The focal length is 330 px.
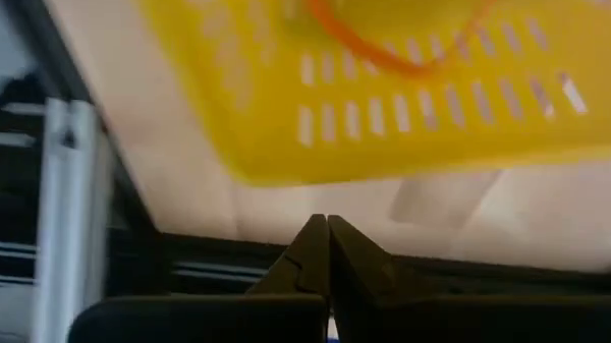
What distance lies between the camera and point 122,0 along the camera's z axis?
0.378ft

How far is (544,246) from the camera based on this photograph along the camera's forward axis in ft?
0.655

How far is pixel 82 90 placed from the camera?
0.476ft

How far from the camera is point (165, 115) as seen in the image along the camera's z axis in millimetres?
151

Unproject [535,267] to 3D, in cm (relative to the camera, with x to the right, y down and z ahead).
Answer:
(14.9, 6.2, 21.6)

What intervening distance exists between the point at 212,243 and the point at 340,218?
14.1 centimetres

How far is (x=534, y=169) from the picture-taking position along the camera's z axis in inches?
6.18

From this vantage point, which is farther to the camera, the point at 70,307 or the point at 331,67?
the point at 70,307

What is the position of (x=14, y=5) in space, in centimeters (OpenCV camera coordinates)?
(-10.4, -5.9, 11.5)

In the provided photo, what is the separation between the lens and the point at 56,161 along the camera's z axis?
0.151 metres

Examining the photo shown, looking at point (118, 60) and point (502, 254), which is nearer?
point (118, 60)

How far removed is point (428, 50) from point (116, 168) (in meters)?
0.165

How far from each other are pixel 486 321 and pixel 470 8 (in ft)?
0.346

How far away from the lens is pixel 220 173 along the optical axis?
176mm

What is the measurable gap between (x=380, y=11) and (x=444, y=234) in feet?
0.457

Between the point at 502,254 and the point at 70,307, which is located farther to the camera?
the point at 502,254

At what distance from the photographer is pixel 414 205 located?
0.181 m
